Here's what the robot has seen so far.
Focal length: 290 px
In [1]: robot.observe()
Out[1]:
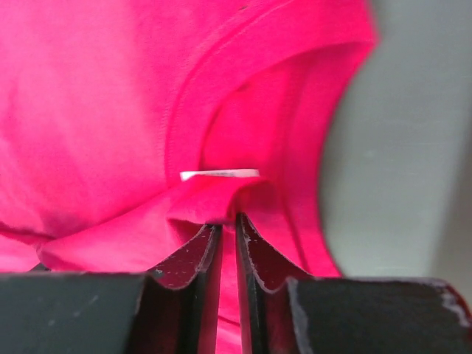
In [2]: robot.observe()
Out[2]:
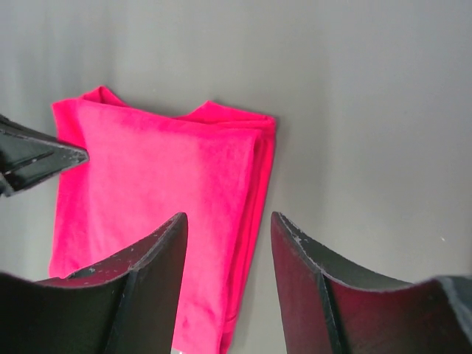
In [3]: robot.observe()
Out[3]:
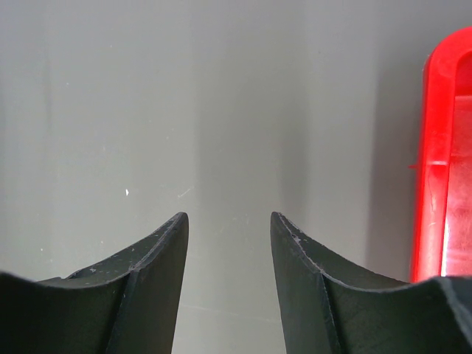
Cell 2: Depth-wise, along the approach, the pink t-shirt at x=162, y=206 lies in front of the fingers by 7.3 centimetres.
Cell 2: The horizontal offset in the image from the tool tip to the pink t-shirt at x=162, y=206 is 6.4 centimetres left.
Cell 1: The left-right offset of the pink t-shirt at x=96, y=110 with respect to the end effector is 7.6 centimetres left.
